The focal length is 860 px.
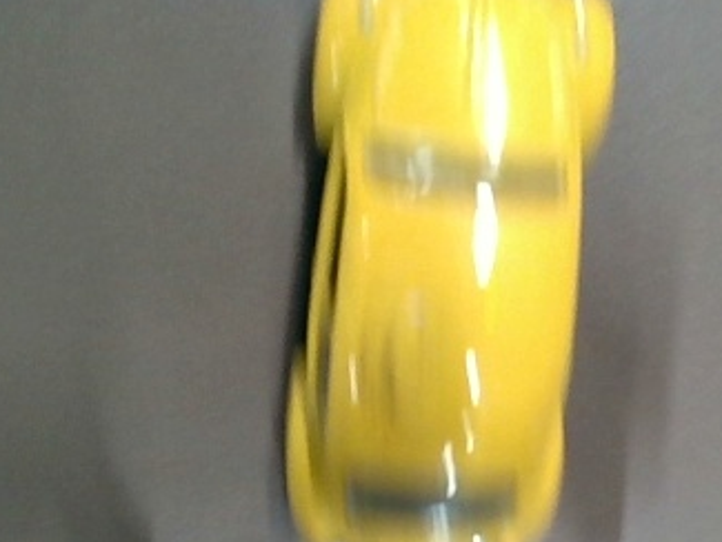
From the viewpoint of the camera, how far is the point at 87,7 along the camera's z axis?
14.9 centimetres

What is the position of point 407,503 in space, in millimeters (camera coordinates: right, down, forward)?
(7, 36, 130)

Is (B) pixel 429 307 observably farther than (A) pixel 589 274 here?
No

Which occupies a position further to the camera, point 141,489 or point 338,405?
point 141,489

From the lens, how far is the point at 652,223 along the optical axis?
0.153 metres

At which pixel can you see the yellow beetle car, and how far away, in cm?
[443, 269], 12.5 cm

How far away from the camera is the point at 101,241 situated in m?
0.152

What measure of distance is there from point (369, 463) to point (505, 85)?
6.0 centimetres

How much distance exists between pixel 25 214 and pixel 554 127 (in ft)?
0.289

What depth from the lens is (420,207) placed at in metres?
0.125

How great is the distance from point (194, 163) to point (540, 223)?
0.199 ft

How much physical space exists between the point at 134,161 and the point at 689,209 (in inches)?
3.85

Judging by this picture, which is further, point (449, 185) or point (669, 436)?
point (669, 436)

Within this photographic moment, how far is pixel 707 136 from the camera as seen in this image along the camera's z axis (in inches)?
6.00

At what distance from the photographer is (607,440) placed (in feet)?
0.512

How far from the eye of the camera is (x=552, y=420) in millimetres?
135

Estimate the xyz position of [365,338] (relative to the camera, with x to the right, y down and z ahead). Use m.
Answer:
(0.001, 0.010, 0.127)

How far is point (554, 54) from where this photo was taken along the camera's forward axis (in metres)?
0.127
